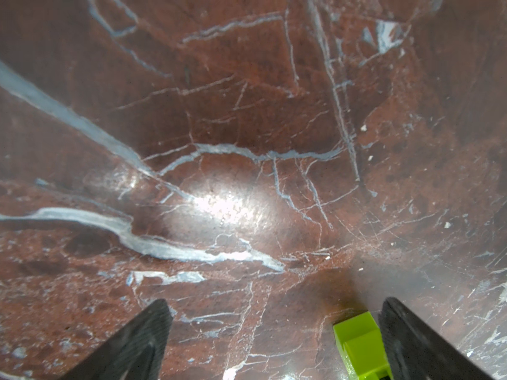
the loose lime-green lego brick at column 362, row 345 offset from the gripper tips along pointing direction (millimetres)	29
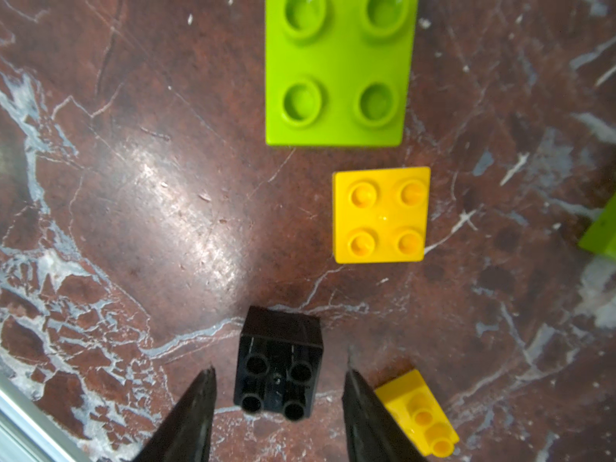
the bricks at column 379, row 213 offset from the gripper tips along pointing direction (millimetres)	24
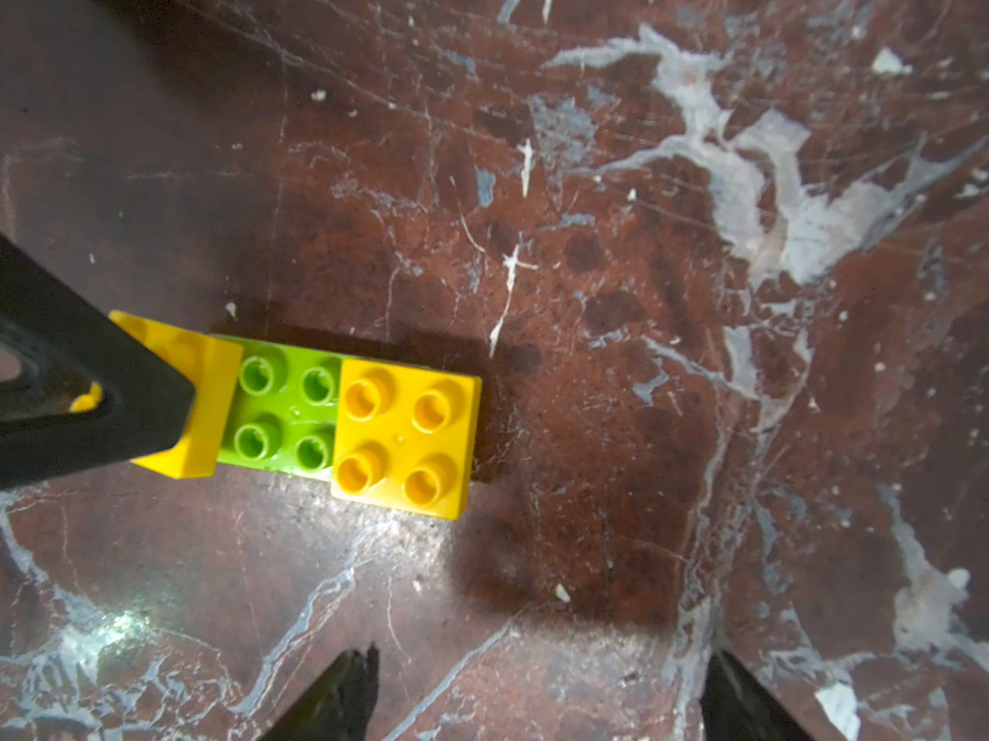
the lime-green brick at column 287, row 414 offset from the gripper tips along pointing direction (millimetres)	38
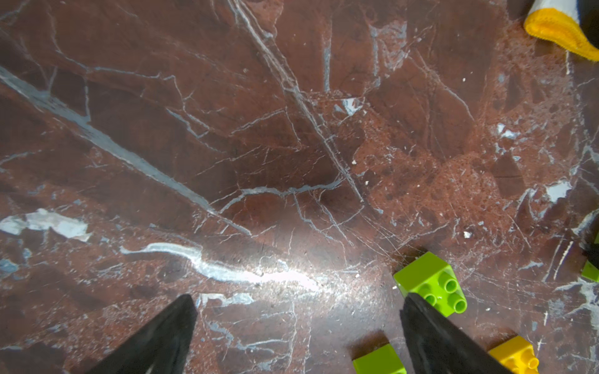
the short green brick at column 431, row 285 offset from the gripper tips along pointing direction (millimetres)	32
